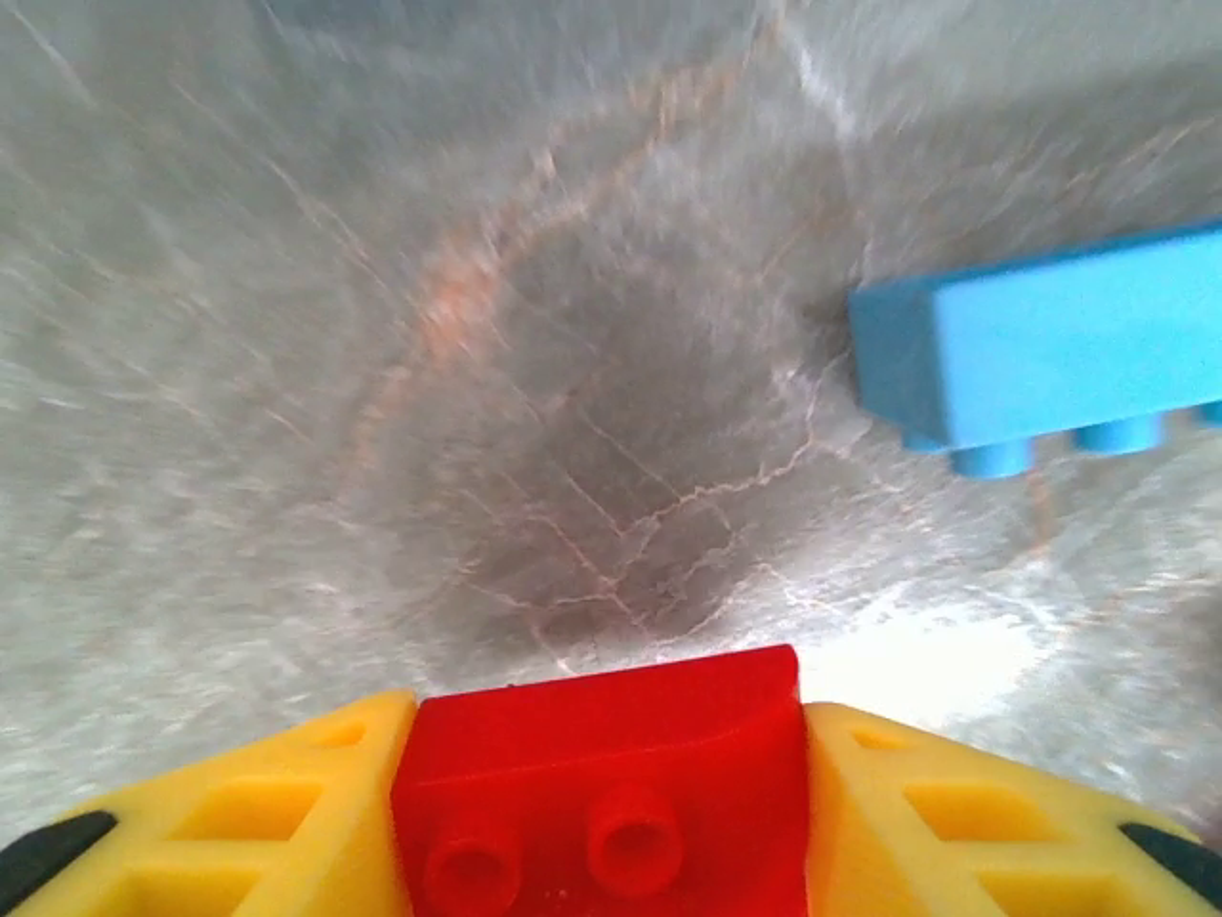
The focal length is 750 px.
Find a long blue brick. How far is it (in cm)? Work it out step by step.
Position in the image: (1096, 339)
Endpoints: (1031, 258), (1062, 429)
Size in the image = √((1062 − 1031)² + (429 − 258)²) = 174 px
Actual size ≈ 2.0 cm
Distance from the camera = focal length × actual size ÷ size in the image = 750 × 2.0 ÷ 174 = 8.6 cm
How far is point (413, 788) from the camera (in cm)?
7.5
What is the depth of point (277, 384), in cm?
11.6
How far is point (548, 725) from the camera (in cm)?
8.2
